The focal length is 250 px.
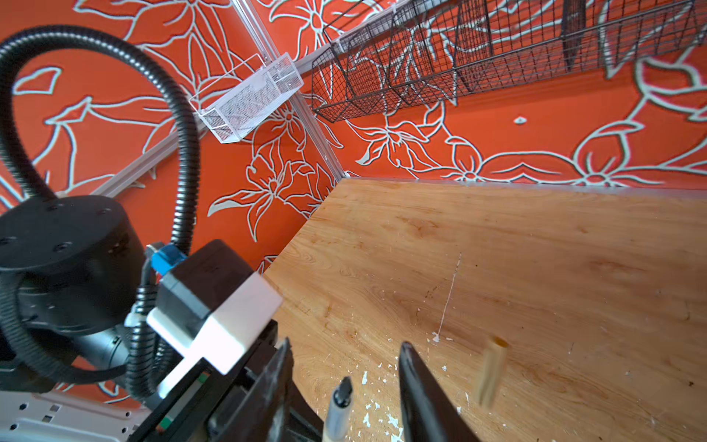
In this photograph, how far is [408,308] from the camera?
0.482m

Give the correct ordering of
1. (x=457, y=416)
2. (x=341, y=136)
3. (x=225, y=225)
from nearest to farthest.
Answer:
1. (x=457, y=416)
2. (x=225, y=225)
3. (x=341, y=136)

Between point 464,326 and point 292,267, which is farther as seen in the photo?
point 292,267

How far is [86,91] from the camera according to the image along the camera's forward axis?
527 mm

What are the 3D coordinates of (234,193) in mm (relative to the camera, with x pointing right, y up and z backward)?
(-339, 60, -758)

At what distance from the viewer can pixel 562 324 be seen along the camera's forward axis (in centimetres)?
35.3

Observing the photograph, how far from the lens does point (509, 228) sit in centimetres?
49.4

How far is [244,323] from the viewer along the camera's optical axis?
0.346 ft

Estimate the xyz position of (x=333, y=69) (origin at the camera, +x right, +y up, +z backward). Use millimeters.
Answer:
(-34, 369, -673)

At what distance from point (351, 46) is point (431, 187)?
388mm

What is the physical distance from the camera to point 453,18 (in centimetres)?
43.3

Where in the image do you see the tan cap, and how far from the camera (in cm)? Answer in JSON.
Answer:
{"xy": [492, 371], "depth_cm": 35.4}

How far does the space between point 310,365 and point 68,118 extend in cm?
69.1

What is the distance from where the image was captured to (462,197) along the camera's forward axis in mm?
609

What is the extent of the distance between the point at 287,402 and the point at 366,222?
643 mm

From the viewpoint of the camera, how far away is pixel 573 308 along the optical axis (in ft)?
1.178

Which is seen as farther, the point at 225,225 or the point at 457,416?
the point at 225,225

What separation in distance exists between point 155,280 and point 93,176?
2.081 ft
